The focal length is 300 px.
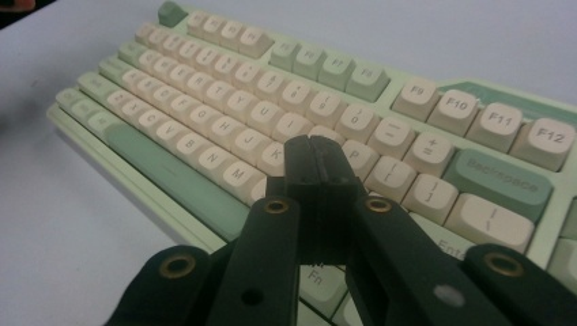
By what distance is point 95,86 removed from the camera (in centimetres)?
20.2

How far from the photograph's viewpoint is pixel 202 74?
187 mm

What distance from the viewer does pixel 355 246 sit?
0.077 m

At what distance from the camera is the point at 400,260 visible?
56 mm

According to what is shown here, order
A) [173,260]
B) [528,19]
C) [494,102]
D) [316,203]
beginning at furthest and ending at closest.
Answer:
1. [528,19]
2. [494,102]
3. [316,203]
4. [173,260]

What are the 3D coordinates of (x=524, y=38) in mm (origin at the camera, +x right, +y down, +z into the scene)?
(161, -85, 199)

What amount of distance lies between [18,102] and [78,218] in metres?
0.155

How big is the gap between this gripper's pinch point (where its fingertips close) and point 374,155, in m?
0.039

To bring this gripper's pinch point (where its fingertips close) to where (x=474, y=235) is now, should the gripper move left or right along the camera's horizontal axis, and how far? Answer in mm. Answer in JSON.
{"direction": "right", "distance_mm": 60}

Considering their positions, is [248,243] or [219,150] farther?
[219,150]

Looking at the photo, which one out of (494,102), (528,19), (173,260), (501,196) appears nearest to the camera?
(173,260)

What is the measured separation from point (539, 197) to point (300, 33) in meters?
0.203

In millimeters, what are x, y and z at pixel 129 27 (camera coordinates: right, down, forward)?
(-161, -139, 299)

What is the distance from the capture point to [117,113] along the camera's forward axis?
0.190 meters

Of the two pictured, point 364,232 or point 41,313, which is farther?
point 41,313

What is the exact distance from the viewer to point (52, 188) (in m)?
0.195

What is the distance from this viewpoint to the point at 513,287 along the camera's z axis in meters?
0.052

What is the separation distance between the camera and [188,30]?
0.719 feet

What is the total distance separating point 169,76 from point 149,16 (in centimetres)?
16.3

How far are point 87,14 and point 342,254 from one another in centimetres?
39.5

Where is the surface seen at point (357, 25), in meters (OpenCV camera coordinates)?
(0.057, -0.114, 0.240)

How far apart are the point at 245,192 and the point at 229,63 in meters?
0.090

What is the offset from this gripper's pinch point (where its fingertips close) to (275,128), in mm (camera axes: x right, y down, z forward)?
(-15, -27, 41)

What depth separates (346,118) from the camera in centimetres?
14.4

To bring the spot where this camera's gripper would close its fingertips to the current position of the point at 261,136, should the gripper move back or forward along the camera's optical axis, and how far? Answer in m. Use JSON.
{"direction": "forward", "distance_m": 0.040}

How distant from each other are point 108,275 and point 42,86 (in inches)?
8.14

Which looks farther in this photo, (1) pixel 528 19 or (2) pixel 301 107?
(1) pixel 528 19
